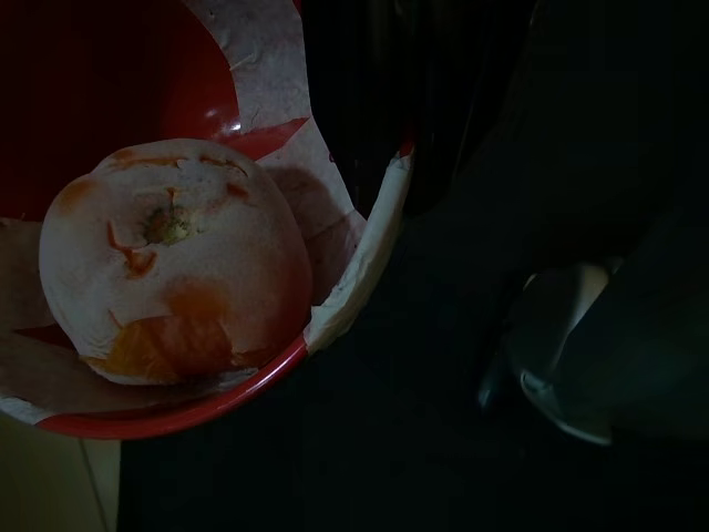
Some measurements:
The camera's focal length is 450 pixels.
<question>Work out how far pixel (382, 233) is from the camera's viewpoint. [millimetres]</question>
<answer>approx. 73mm</answer>
